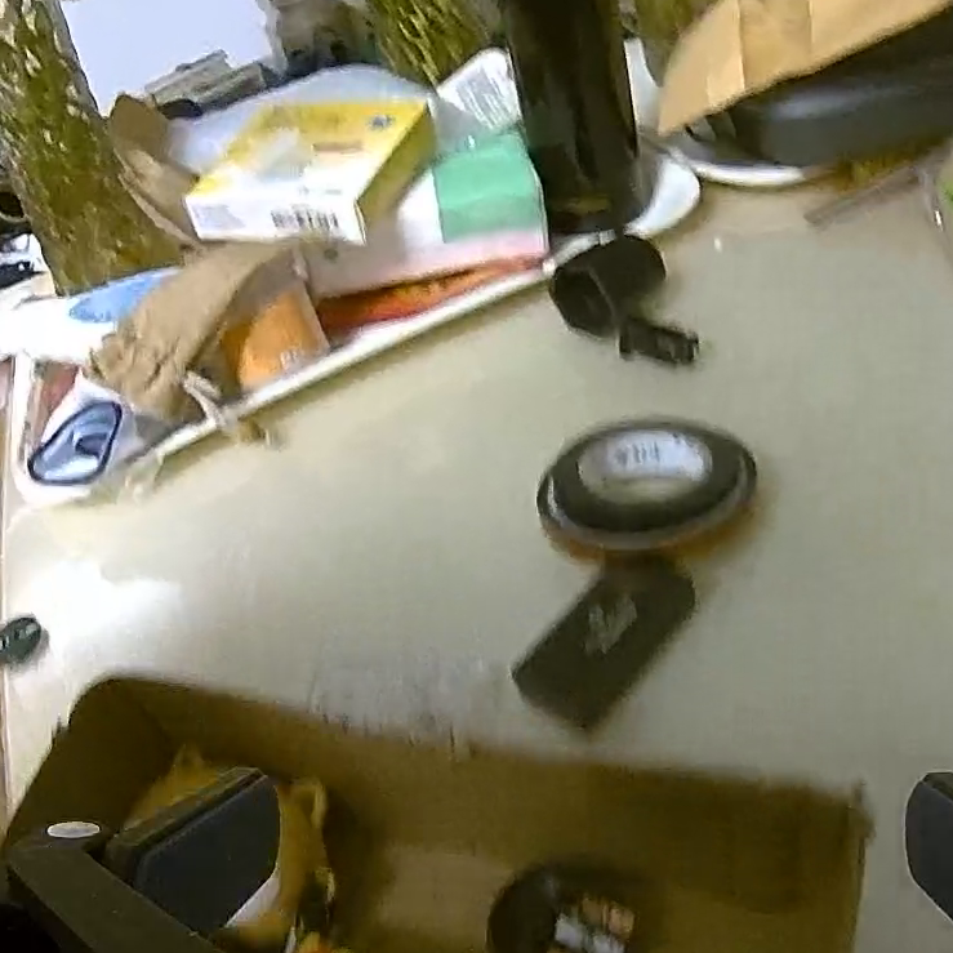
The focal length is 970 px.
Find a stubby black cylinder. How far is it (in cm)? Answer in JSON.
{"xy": [601, 284], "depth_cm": 46.0}
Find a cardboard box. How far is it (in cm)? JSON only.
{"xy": [468, 787], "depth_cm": 26.3}
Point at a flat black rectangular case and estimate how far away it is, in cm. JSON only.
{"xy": [609, 637], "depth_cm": 33.5}
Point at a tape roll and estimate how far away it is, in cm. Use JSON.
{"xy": [646, 476], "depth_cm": 37.7}
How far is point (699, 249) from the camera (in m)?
0.529
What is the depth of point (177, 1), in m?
0.887
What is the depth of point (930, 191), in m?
0.501
